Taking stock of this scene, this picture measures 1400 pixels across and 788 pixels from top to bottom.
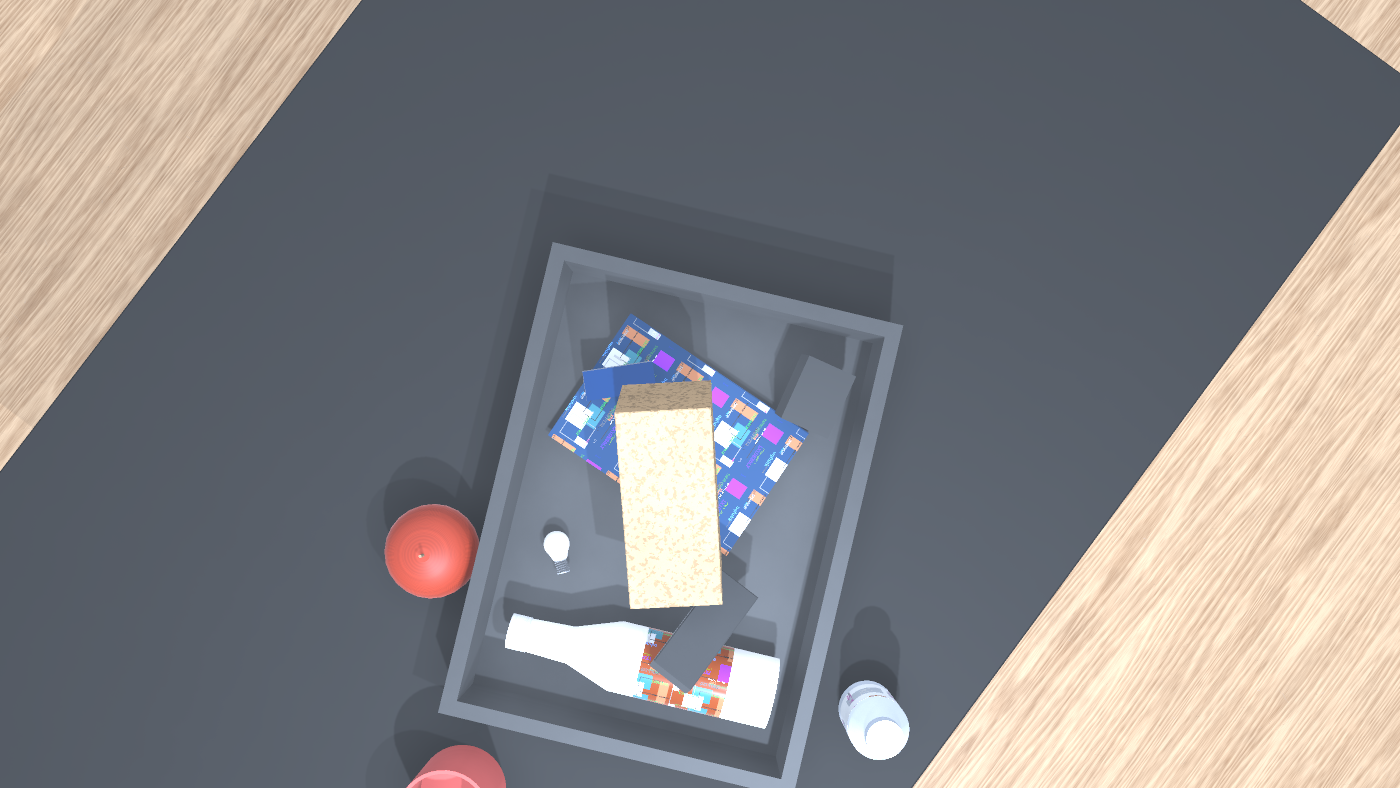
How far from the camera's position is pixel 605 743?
3.316 ft

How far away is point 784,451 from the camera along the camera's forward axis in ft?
3.546

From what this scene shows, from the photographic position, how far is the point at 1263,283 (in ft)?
3.605

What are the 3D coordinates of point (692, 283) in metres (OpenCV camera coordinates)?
(-0.006, -0.092, 1.023)

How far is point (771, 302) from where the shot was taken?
1.023 meters

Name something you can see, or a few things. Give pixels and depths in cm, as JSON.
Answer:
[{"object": "bottle", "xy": [873, 720], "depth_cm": 98.7}, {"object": "box", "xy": [669, 494], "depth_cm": 93.7}]

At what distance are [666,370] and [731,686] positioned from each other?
0.277 m

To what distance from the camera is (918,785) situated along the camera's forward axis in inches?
70.13

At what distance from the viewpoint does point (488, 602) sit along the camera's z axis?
1.060m

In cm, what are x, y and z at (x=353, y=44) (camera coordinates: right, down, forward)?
(-31.2, -31.4, 110.6)

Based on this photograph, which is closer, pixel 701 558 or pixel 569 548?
pixel 701 558

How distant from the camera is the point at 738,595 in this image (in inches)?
40.23

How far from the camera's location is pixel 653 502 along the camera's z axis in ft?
3.080

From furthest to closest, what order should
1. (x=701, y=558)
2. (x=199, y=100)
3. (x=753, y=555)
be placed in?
(x=199, y=100) → (x=753, y=555) → (x=701, y=558)

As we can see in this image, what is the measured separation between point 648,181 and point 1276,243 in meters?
0.565

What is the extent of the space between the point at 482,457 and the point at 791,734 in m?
0.359

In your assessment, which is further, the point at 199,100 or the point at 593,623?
the point at 199,100

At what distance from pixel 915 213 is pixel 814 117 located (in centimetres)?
12.5
